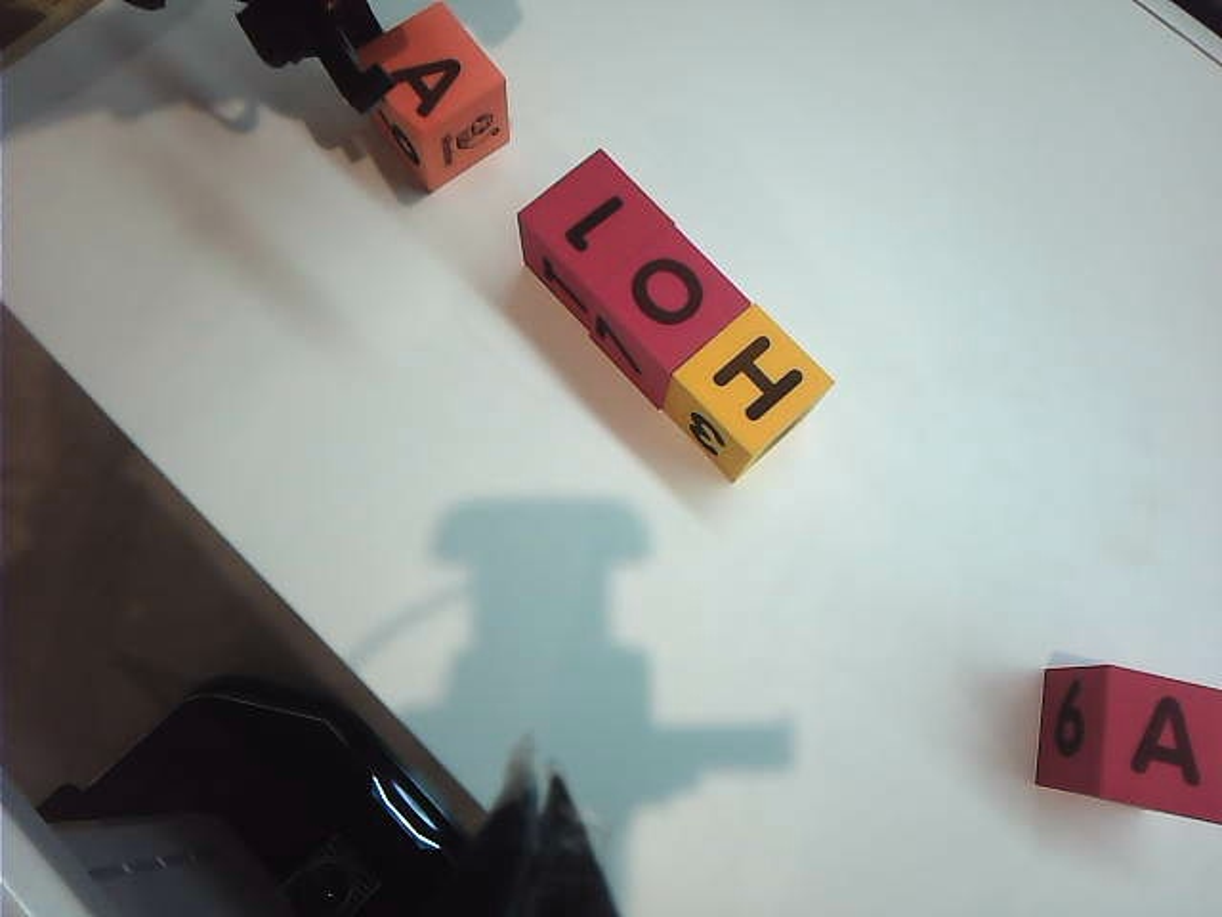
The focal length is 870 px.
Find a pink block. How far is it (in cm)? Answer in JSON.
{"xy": [592, 220], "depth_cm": 36.5}
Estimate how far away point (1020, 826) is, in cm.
37.4
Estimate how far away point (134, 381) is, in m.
0.408
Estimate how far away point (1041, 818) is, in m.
0.375
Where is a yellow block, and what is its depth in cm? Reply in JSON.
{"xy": [749, 383], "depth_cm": 35.0}
